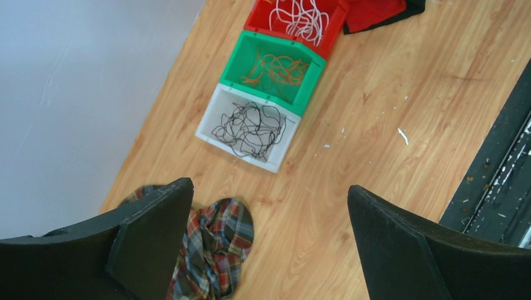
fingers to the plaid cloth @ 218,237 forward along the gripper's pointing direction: 13.9 centimetres
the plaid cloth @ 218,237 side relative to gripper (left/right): left
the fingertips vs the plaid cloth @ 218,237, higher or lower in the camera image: higher
